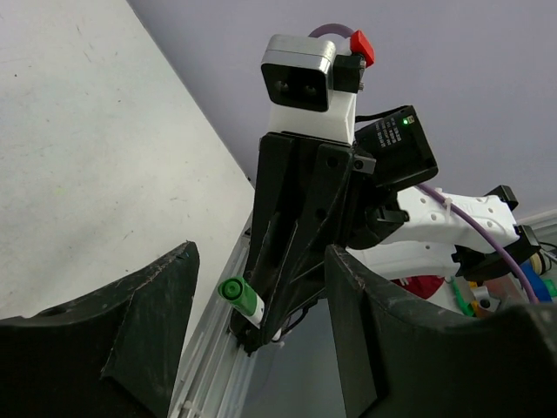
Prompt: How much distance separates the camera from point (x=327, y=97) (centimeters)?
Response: Roughly 20.8 cm.

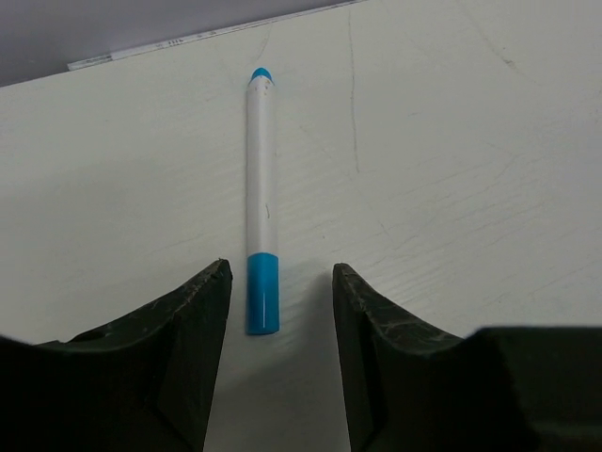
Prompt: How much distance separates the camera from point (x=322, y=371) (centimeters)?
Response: Roughly 14.5 cm.

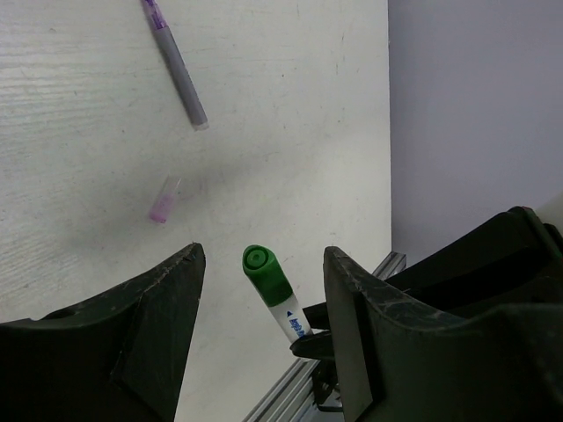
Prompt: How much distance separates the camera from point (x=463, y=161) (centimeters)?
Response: Roughly 63.9 cm.

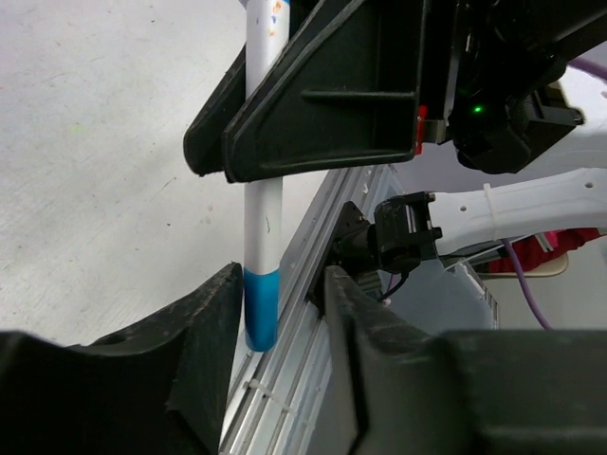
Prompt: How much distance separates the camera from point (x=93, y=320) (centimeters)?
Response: Roughly 29.1 cm.

